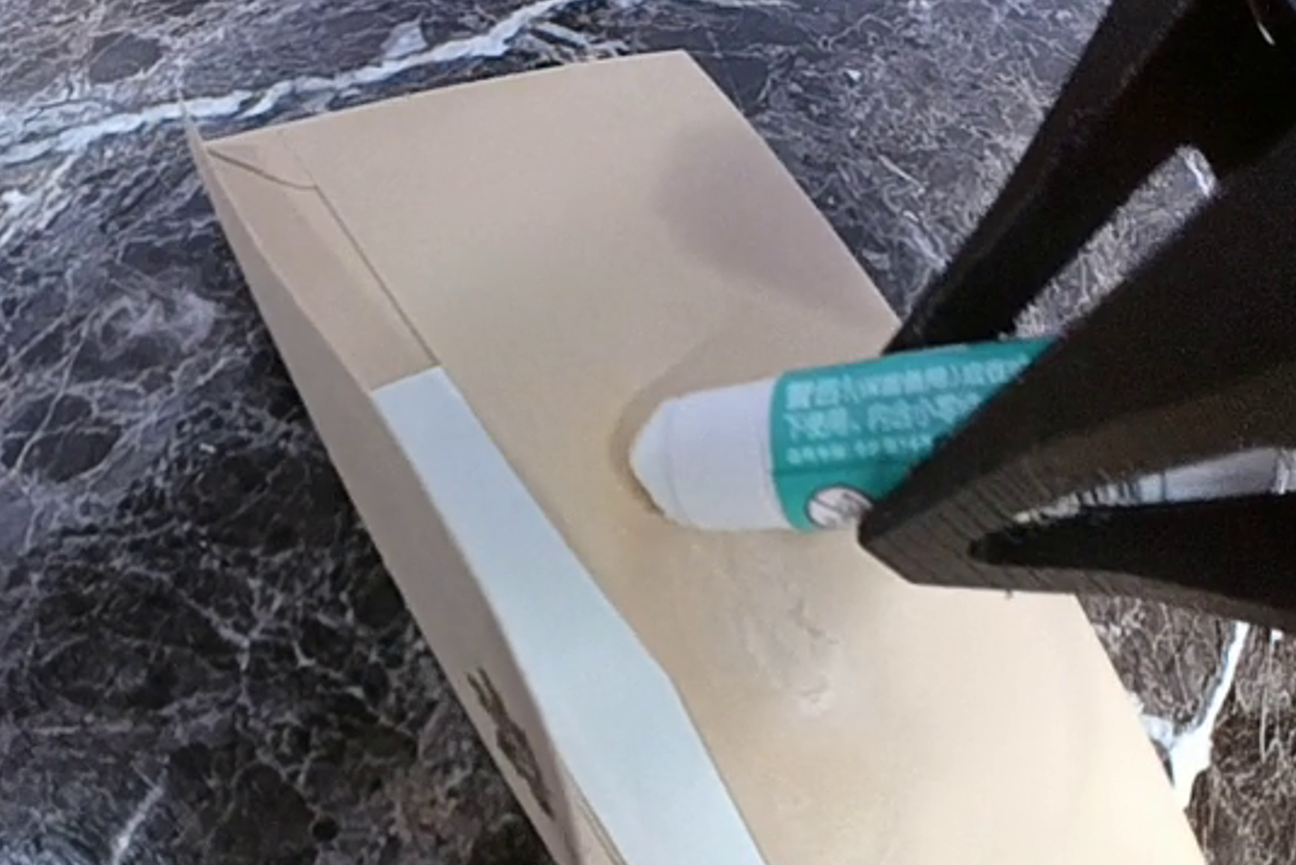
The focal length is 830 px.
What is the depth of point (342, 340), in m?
0.124
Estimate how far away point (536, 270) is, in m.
0.137
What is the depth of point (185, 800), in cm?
9.9
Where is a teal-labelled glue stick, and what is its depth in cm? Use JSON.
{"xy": [800, 449], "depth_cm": 10.5}
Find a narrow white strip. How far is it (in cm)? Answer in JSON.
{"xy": [611, 708], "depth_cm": 11.5}
